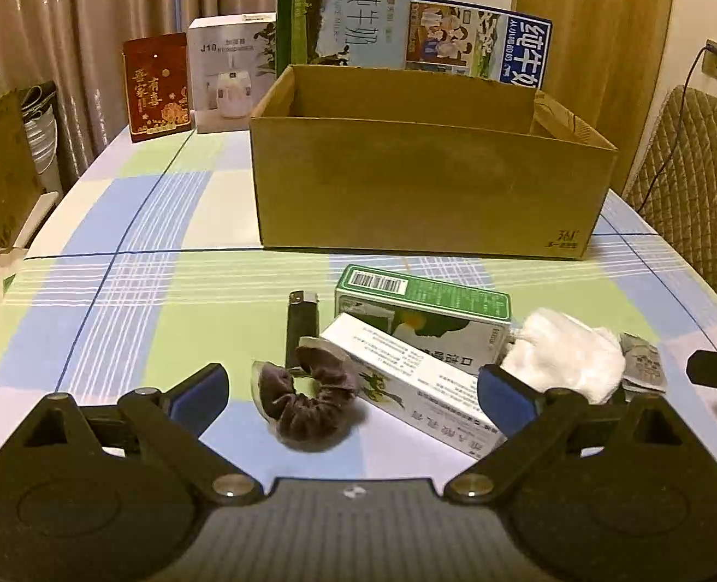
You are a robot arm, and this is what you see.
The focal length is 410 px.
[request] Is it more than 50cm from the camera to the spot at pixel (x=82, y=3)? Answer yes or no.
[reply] yes
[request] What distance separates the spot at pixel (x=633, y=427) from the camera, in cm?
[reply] About 7.1cm from the camera.
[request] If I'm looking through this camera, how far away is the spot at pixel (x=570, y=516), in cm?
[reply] I'd estimate 4.9cm.
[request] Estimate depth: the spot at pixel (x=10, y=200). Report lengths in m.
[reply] Estimated at 0.861m.
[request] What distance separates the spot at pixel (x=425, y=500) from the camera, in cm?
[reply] The spot at pixel (x=425, y=500) sits about 5.9cm away.
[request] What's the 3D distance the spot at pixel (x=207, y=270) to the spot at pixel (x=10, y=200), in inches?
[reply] Looks like 41.6in.
